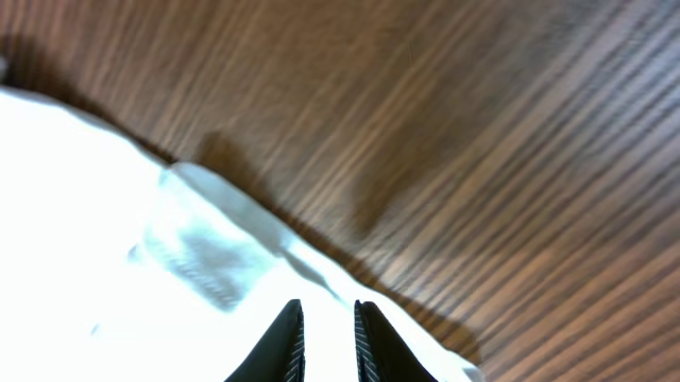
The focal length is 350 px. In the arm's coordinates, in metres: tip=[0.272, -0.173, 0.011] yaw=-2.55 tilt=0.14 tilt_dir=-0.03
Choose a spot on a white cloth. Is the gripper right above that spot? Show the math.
White cloth: at (154, 271)
Spot straight below the gripper: (344, 272)
Gap right in the image: about -0.066 m
Gap up in the image: about -0.004 m
Image right, in the arm's axes = (cos(yaw), sin(yaw)) = (cos(-2.55), sin(-2.55)) = (-0.830, -0.558)
Image up, in the arm's axes = (-sin(yaw), cos(yaw)) = (0.558, -0.830)
Move = gap right * image right + gap up * image up = -0.066 * (-0.830, -0.558) + (-0.004) * (0.558, -0.830) = (0.053, 0.040) m
Goal = tip + move = (0.272, -0.173) + (0.053, 0.040) = (0.325, -0.133) m
Length of the move = sqrt(0.053^2 + 0.040^2) = 0.066 m
Lined up (within 0.02 m)? 0.066 >= 0.02, so no
